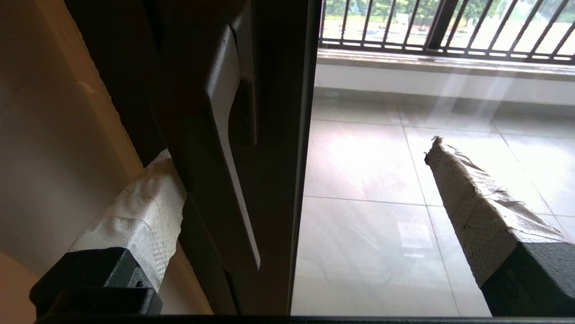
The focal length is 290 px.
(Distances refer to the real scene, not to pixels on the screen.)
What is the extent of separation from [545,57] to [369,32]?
1063 millimetres

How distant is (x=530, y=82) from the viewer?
5.414 feet

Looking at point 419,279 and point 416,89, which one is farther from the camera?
point 416,89

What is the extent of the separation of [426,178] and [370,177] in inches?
10.97

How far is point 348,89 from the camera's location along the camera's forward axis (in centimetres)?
191.6

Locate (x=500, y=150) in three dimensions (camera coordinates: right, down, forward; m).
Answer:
(1.148, -0.089, 1.556)

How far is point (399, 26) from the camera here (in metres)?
1.83

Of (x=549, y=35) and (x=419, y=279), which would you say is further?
(x=549, y=35)

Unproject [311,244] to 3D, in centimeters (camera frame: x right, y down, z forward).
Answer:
(10.0, 33.9, 127.4)

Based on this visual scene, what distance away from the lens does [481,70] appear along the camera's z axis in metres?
1.66

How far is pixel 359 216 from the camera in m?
1.34

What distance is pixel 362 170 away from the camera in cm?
152.0

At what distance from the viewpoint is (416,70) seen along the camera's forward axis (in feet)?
5.71

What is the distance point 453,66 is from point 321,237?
128.4cm

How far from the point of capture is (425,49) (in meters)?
1.83

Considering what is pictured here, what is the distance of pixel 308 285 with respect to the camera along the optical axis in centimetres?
116.2

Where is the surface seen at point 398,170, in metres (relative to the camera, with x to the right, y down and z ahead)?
(0.569, 0.022, 1.501)

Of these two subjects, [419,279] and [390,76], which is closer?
[419,279]

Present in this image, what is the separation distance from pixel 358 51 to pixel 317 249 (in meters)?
1.31

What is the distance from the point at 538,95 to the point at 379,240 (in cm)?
137.4

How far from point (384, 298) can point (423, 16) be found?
1.64 m
